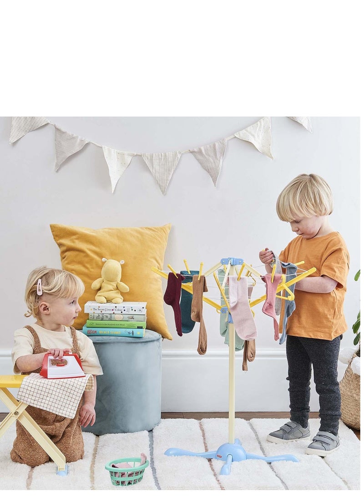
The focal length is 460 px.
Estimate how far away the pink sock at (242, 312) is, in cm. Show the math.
Edges: (235, 275), (246, 340)
Physical size ≈ 22.1 cm
Apparent size = √((246 - 235)² + (340 - 275)²) = 66 px
Depth = focal length × physical size / apparent size = 460 × 22.1 / 66 = 154.0 cm
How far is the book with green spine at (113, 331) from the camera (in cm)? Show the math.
Edges: (82, 330), (145, 333)
Physical size ≈ 26.7 cm
Apparent size = √((145 - 82)² + (333 - 330)²) = 63 px
Depth = focal length × physical size / apparent size = 460 × 26.7 / 63 = 195.0 cm
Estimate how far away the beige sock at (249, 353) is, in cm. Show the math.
Edges: (249, 340), (247, 371)
Physical size ≈ 10.7 cm
Apparent size = √((249 - 247)² + (371 - 340)²) = 31 px
Depth = focal length × physical size / apparent size = 460 × 10.7 / 31 = 158.8 cm
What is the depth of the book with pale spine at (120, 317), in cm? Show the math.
Edges: (88, 317), (146, 317)
Physical size ≈ 25.0 cm
Apparent size = 146 - 88 = 58 px
Depth = focal length × physical size / apparent size = 460 × 25.0 / 58 = 198.3 cm
